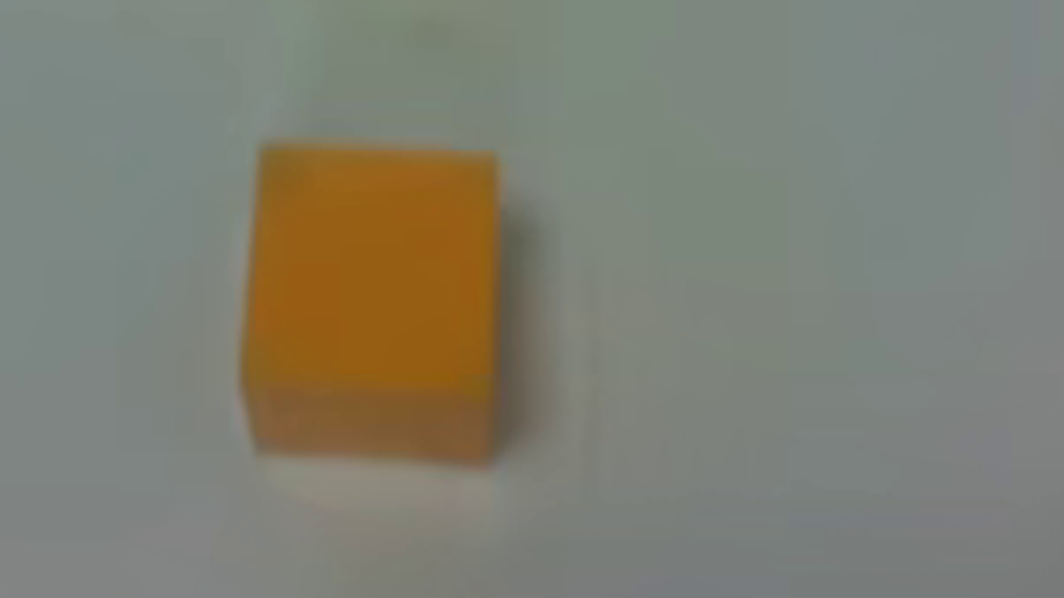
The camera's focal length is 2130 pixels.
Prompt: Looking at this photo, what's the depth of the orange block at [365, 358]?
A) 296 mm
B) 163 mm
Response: A) 296 mm

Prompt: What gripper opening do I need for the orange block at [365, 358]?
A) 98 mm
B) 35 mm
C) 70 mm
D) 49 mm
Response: B) 35 mm

